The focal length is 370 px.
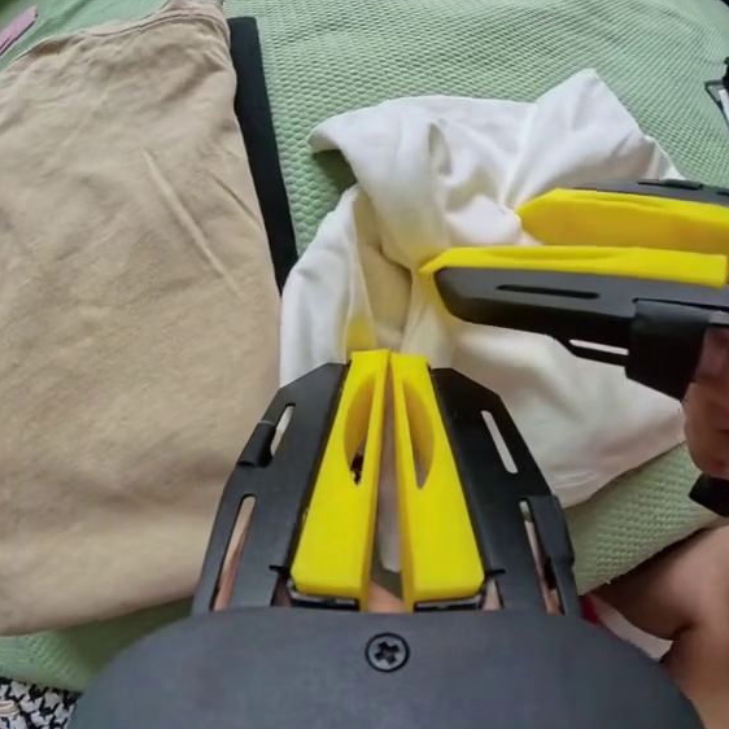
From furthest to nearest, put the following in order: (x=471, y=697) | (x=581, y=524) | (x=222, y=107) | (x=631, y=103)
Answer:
(x=631, y=103)
(x=581, y=524)
(x=222, y=107)
(x=471, y=697)

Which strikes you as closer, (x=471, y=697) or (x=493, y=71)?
(x=471, y=697)

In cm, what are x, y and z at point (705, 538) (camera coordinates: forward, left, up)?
(26.2, -37.5, -19.3)

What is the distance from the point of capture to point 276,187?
0.779 ft

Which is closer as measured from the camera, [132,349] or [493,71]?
[132,349]

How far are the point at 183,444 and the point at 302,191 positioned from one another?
0.673ft

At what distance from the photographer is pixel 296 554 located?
2.61 inches

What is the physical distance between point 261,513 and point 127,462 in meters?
0.130

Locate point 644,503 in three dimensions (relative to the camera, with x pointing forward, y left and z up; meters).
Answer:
(0.237, -0.236, -0.118)

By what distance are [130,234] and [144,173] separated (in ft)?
0.134

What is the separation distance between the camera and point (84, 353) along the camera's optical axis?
16.1 centimetres

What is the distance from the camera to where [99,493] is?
0.154 metres

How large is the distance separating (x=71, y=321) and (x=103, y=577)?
0.449 feet

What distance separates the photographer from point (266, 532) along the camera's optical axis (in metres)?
0.069

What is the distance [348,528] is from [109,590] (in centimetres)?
17.4

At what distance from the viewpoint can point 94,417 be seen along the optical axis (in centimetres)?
15.8

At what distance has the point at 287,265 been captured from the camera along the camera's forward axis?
0.230m

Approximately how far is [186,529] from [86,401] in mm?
84

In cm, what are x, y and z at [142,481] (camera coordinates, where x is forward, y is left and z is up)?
(15.8, 11.2, -5.7)

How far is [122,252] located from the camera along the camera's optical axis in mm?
170

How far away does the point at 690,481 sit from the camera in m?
0.236

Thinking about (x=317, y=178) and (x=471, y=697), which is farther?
(x=317, y=178)

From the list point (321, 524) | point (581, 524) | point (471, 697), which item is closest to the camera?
point (471, 697)
